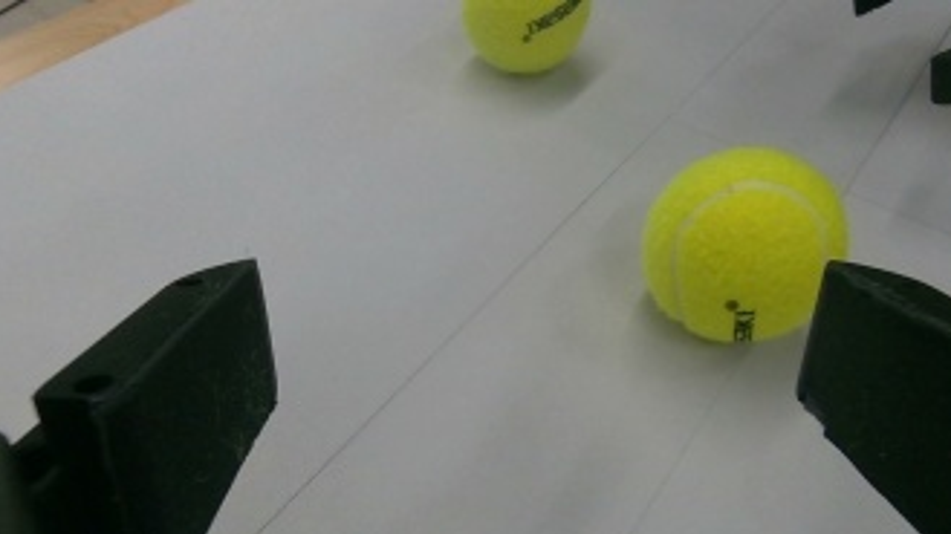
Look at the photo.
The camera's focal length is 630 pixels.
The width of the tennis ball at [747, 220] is 0.06 m.
